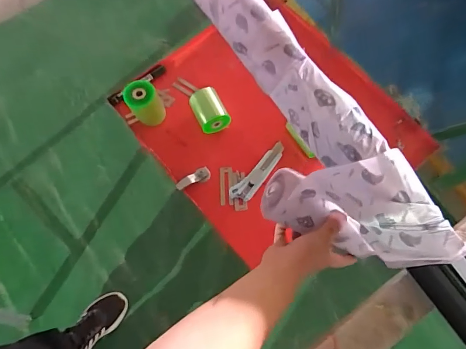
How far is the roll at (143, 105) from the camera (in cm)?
69.7
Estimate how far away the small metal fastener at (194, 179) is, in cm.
67.8
